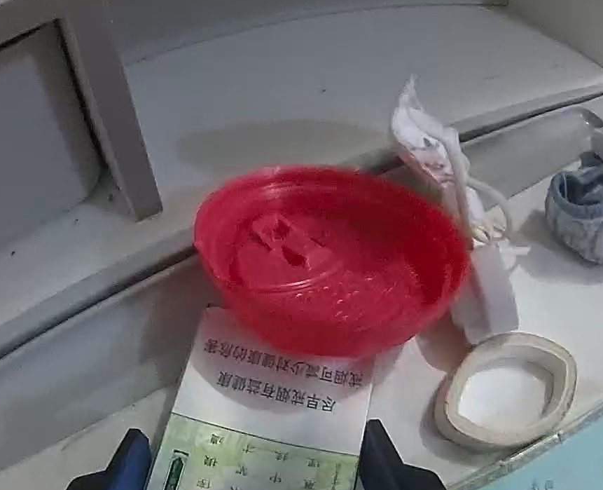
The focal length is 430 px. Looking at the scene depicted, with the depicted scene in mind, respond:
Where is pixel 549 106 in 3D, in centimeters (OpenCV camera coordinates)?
(17.9, -10.7, 26.3)

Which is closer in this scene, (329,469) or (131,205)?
(329,469)

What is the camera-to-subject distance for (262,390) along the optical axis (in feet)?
0.372

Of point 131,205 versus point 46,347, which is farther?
point 131,205

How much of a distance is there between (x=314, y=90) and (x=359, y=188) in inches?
4.25

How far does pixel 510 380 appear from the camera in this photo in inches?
5.11

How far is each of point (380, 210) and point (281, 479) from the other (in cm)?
9.0

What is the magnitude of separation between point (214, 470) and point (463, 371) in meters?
0.083

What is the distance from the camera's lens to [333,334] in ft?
0.355

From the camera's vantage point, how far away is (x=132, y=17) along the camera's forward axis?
224 mm

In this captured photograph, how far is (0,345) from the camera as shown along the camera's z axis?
123 millimetres

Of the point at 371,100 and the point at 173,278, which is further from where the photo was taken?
the point at 371,100

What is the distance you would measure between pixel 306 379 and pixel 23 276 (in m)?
0.112

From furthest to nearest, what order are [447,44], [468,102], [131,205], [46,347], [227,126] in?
[447,44]
[468,102]
[227,126]
[131,205]
[46,347]

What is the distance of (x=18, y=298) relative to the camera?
13.4cm

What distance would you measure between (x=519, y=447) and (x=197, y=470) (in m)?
0.100

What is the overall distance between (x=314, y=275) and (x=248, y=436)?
0.049 meters

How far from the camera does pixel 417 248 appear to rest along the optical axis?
0.136m

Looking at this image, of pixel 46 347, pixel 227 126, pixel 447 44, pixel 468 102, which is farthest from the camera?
pixel 447 44

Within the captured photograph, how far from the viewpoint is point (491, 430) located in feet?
0.383

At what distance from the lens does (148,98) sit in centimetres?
21.9

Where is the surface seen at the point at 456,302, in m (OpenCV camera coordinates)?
(0.053, 0.018, 0.139)

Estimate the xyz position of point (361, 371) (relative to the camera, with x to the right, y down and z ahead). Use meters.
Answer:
(0.018, 0.035, 0.119)
